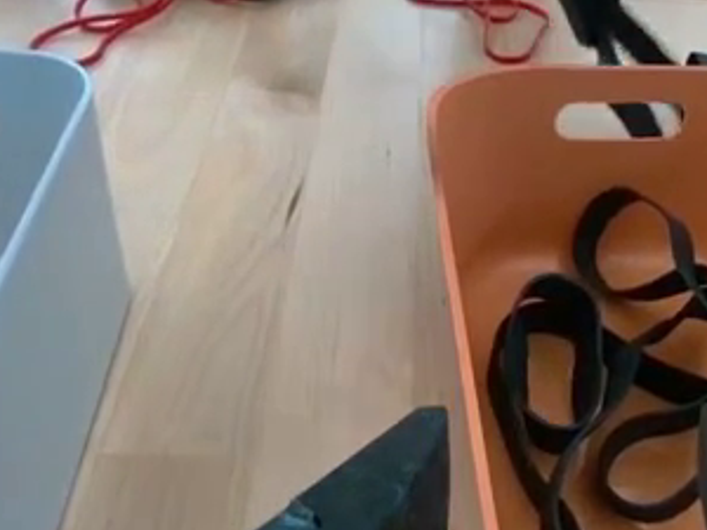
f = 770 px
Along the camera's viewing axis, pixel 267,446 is 10 inches out.
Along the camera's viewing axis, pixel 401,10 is 18 inches out.
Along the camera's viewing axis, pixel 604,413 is 9 inches out.
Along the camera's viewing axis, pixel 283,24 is 17 inches out.
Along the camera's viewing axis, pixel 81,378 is 9 inches out.
